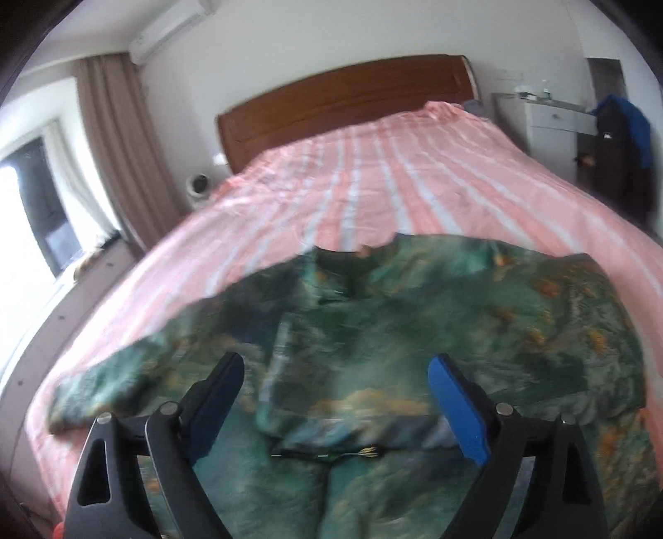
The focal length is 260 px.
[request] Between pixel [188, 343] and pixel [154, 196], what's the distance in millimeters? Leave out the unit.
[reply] 2087
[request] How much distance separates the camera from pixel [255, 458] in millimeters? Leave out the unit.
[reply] 160
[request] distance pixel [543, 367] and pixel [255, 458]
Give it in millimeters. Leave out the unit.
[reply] 224
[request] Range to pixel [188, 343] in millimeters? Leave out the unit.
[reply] 280
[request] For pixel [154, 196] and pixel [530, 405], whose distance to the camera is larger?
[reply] pixel [154, 196]
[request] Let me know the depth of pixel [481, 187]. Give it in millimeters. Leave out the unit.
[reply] 518
